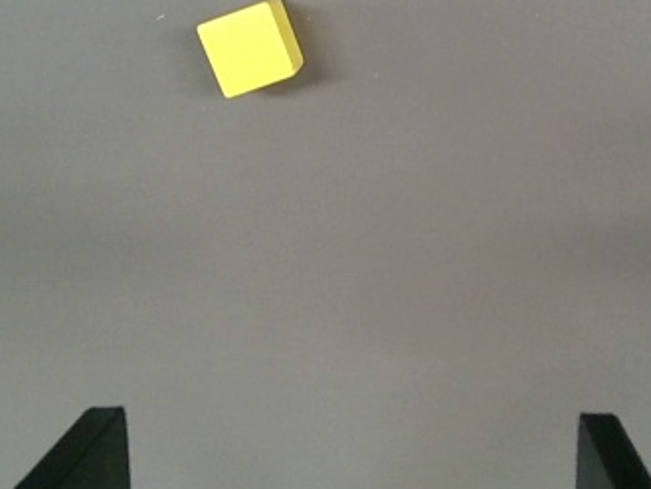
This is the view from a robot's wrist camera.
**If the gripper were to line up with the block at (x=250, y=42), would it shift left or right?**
left

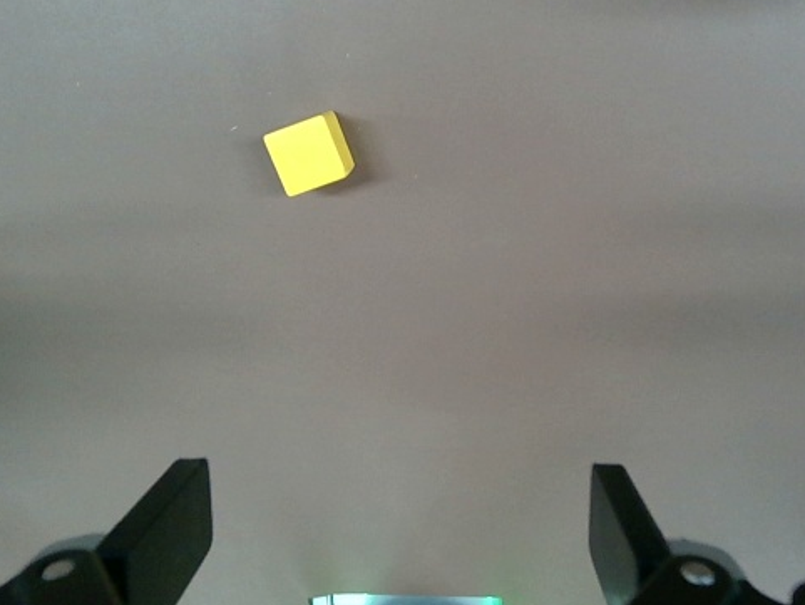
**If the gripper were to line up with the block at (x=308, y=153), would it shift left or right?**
left

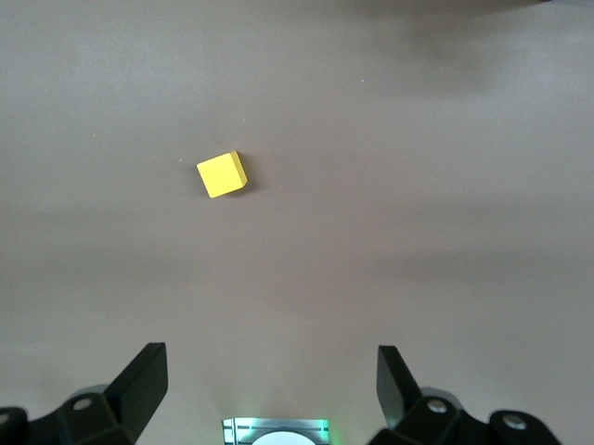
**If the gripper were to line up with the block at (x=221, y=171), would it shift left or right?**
left

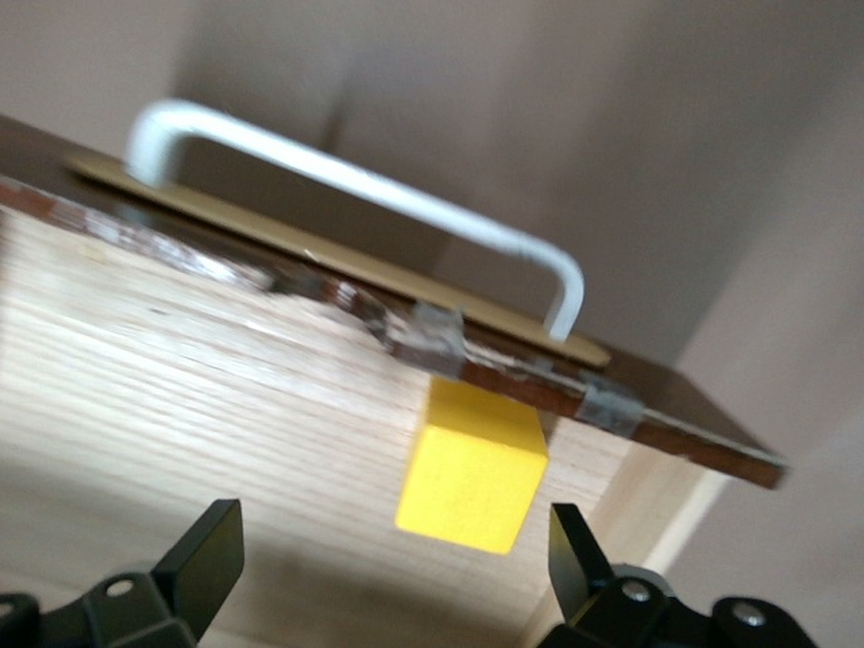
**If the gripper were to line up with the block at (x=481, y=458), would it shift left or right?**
right

